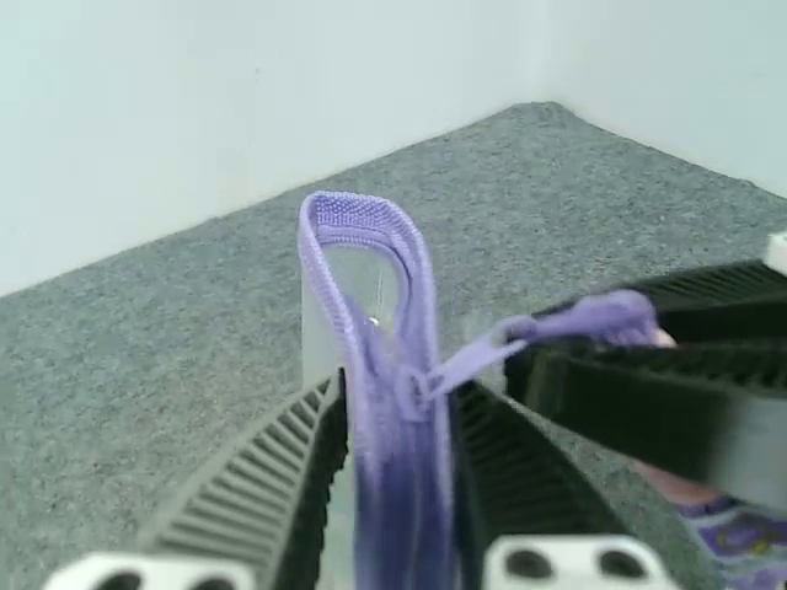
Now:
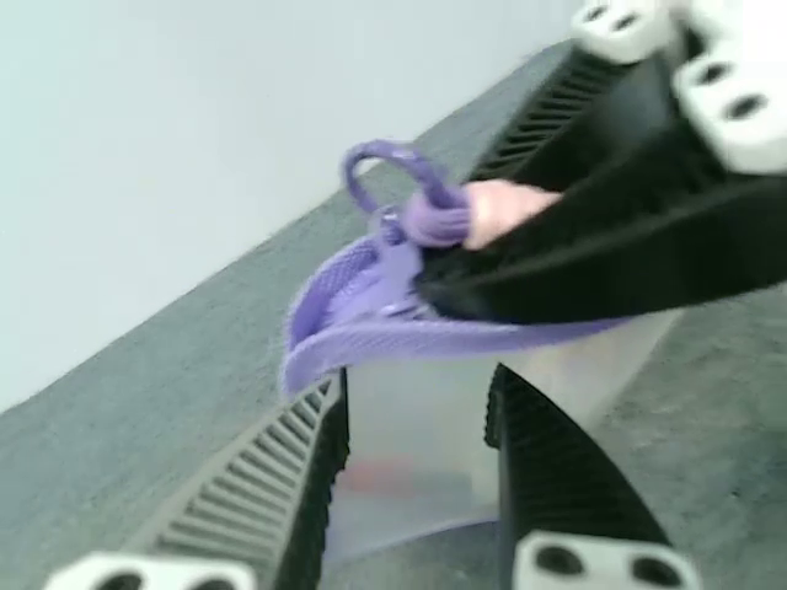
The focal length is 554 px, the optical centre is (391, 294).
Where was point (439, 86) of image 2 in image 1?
[410, 114]
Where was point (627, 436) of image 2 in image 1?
hidden
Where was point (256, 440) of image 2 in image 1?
on the gripper
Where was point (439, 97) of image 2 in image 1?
[407, 125]
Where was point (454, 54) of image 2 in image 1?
[432, 86]
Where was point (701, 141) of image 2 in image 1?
out of view
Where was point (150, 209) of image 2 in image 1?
[60, 168]
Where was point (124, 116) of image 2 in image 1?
[55, 58]
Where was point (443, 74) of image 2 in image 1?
[417, 102]
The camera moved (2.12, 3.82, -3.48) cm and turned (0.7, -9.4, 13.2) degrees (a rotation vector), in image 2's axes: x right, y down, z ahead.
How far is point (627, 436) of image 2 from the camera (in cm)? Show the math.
In image 1: hidden, so can't triangulate
Estimated depth ≈ 31.5 cm
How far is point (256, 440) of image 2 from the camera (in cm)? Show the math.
In image 1: it moves with the camera, so can't triangulate
Estimated depth ≈ 10.3 cm
